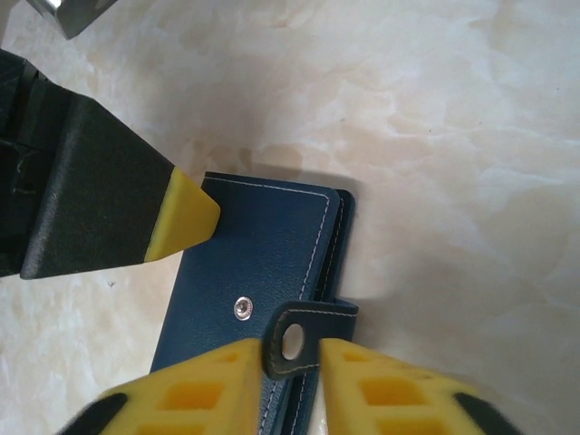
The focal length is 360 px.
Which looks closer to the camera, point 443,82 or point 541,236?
point 541,236

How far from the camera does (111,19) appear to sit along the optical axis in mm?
288

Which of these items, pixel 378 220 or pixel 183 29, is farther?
pixel 183 29

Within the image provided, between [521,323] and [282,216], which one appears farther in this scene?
[282,216]

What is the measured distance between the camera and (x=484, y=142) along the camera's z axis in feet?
0.383

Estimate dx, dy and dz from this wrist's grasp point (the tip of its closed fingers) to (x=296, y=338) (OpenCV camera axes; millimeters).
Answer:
(1, -1, 12)

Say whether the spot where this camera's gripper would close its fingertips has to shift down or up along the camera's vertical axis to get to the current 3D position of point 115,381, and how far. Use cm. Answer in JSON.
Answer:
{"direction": "down", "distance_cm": 5.5}

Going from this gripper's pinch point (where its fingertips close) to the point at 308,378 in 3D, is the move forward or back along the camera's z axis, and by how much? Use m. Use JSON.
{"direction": "forward", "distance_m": 0.035}

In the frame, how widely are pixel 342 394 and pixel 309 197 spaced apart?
0.261ft

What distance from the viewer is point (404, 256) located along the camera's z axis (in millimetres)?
124

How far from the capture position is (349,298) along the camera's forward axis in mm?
133

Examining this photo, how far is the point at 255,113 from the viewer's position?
177mm

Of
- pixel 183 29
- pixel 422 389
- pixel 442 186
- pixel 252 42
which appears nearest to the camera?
pixel 422 389

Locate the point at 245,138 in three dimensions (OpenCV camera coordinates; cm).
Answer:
(-2.2, -4.1, 17.8)

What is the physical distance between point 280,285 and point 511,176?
8.5cm

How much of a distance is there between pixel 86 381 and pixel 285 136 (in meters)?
0.189

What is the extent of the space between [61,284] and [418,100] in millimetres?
259

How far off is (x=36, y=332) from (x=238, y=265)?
211 millimetres

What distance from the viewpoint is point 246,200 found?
150 mm

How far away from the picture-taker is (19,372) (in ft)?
0.862

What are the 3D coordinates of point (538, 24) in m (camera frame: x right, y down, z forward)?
(0.080, -0.064, 0.114)

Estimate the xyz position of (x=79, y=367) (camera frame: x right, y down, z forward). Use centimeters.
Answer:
(-13.2, 9.2, 22.1)

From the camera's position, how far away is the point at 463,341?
0.109m

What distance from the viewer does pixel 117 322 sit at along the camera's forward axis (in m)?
0.208

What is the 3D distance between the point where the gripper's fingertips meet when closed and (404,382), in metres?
0.033

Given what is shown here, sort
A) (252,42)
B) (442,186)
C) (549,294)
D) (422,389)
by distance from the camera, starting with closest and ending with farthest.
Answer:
(422,389) → (549,294) → (442,186) → (252,42)
